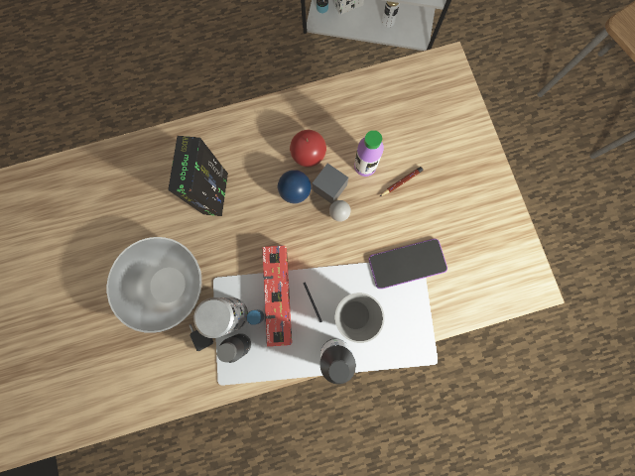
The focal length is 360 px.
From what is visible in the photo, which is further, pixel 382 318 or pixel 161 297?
pixel 161 297

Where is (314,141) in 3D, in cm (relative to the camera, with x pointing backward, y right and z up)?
(-70.0, -0.7, 18.7)

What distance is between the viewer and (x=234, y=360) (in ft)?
2.038

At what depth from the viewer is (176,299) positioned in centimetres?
71.8

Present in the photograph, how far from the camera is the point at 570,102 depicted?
5.706 ft

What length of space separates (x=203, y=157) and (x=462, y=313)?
0.563 meters

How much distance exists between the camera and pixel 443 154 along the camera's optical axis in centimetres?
76.1

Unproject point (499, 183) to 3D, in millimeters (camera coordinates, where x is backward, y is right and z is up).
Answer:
(-748, 376, 112)

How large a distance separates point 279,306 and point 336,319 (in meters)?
0.120

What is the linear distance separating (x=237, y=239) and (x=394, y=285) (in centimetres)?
32.7

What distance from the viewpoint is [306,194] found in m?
0.705

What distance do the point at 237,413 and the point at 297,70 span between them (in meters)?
1.611

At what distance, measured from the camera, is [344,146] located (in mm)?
768

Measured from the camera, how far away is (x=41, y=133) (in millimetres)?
1768

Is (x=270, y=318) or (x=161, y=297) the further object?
(x=161, y=297)

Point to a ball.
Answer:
[339, 210]

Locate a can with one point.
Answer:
[219, 316]

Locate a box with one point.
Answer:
[277, 296]

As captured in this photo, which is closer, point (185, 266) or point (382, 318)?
point (382, 318)

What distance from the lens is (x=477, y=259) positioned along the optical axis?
72.3cm

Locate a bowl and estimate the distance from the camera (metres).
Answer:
(154, 285), 0.724 metres
